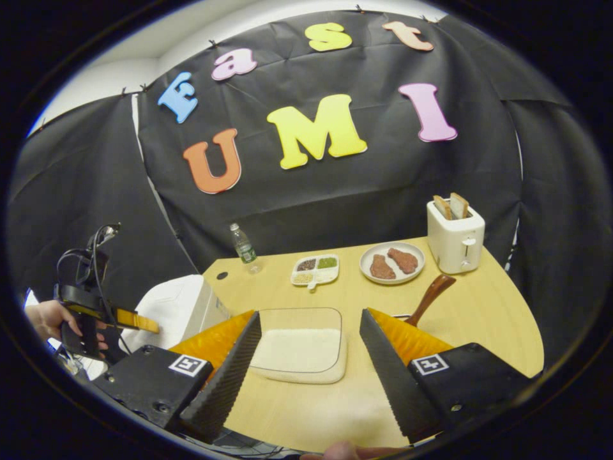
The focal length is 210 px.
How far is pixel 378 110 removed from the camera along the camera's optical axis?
0.652 meters

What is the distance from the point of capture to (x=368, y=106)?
0.655 metres

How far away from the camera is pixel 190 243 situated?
3.413ft

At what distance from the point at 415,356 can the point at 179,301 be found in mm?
482

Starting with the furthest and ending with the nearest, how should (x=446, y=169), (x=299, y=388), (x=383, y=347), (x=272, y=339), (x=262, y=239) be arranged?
(x=262, y=239)
(x=446, y=169)
(x=272, y=339)
(x=299, y=388)
(x=383, y=347)

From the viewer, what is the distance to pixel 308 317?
396mm

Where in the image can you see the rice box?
[300, 348]

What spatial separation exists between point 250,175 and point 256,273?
0.479 m

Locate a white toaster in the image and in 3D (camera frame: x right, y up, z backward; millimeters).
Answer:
(456, 238), at (368, -22, -406)

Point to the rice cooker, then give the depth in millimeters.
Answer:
(180, 306), 361 millimeters

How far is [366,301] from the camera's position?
48.3 cm

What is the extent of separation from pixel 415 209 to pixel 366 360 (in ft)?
2.228

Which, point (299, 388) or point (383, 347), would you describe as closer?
point (383, 347)

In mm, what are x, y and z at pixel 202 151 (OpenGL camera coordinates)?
(-497, 427, -825)

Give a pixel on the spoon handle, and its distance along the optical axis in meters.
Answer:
[432, 296], 0.254 meters

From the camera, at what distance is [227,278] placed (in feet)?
2.587

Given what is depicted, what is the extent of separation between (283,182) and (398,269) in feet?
1.947

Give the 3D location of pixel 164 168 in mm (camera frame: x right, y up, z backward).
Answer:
(-739, 364, -831)

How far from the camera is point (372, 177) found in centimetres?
75.9

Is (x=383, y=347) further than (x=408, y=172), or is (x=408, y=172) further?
(x=408, y=172)

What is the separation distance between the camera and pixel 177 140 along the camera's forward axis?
801 mm

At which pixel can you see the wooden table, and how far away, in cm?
(472, 306), 32.5 cm

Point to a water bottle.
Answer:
(242,245)
